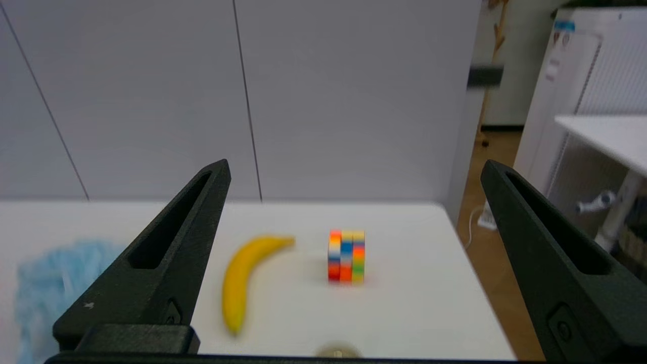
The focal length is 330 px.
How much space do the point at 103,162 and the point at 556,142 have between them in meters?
1.609

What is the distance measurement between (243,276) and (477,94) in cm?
51.9

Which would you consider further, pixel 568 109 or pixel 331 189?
pixel 568 109

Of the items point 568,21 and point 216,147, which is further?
point 568,21

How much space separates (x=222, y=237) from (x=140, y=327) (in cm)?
58.8

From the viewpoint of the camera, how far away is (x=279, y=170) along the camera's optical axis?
2.228 ft

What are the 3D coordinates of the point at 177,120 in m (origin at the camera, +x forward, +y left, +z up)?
(0.628, 0.284, 0.124)

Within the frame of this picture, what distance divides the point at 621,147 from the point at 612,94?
39.8 centimetres

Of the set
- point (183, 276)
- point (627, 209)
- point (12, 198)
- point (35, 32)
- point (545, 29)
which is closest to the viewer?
point (183, 276)

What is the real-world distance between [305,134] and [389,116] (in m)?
0.165

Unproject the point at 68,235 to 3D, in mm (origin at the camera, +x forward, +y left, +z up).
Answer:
(632, 498, -101)

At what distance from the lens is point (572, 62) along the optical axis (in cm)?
130.3

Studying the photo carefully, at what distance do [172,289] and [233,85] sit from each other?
1.871 ft

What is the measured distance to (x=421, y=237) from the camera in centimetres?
60.2

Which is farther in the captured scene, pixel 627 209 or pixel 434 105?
pixel 627 209

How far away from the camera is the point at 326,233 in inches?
24.49

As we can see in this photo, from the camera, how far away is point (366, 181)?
0.685 metres

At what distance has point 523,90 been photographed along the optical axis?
257.9 cm

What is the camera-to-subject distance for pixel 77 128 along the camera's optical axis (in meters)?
0.643

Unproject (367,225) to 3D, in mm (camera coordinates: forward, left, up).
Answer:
(642, -85, -82)

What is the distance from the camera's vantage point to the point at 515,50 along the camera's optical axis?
2452 millimetres

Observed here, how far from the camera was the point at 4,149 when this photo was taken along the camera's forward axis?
26.35 inches

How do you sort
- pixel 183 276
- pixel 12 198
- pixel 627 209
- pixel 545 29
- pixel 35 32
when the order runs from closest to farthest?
pixel 183 276 < pixel 35 32 < pixel 12 198 < pixel 627 209 < pixel 545 29
